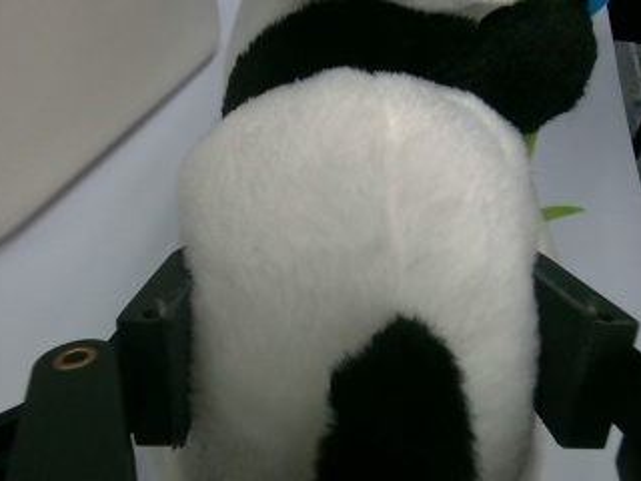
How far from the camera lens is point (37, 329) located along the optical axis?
0.684ft

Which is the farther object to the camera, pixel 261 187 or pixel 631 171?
pixel 631 171

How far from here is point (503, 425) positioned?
0.076 m

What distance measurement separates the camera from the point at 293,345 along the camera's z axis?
0.251 ft

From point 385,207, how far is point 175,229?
0.625ft

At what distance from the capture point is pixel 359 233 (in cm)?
7.7

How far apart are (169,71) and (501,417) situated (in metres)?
0.289

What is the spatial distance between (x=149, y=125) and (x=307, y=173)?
0.247 m

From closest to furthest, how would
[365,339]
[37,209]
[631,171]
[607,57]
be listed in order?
[365,339], [37,209], [631,171], [607,57]

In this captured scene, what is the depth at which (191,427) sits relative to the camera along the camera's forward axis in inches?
3.34

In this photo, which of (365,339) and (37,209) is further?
(37,209)

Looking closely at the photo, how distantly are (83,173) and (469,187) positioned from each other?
0.256 m

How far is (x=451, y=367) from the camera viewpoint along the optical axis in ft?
0.240

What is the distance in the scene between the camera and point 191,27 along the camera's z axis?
11.33 inches

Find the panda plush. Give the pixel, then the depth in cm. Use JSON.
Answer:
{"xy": [361, 249], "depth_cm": 7.6}

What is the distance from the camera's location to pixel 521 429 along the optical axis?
0.260 ft

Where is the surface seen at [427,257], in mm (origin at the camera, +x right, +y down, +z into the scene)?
(19, 3, 76)

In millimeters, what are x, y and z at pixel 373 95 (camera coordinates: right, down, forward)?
(10, -27, 82)
